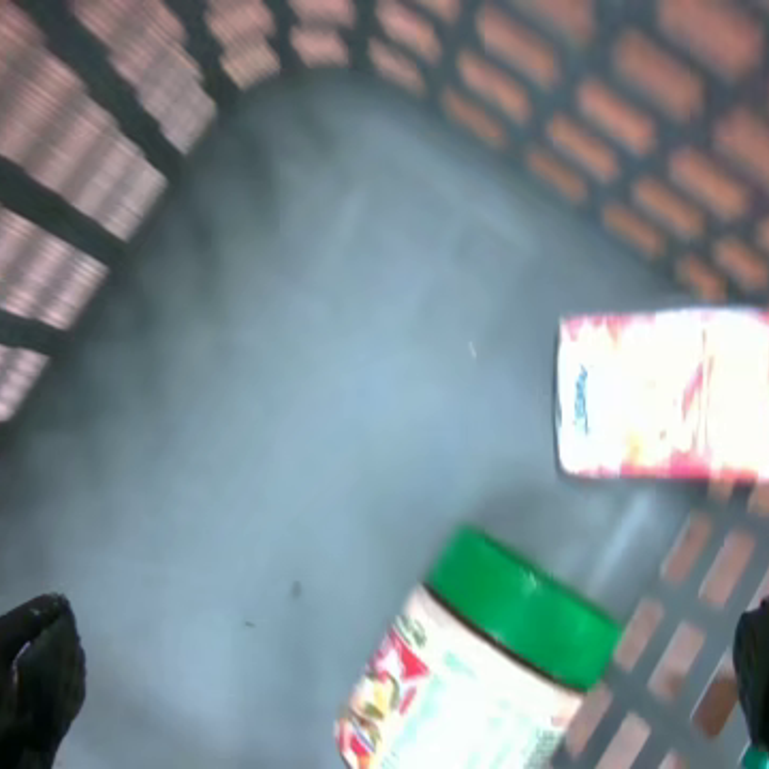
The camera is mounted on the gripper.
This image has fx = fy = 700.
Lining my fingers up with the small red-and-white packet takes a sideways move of 8.7 centimeters right.
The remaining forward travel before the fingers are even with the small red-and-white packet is 14.5 centimeters.
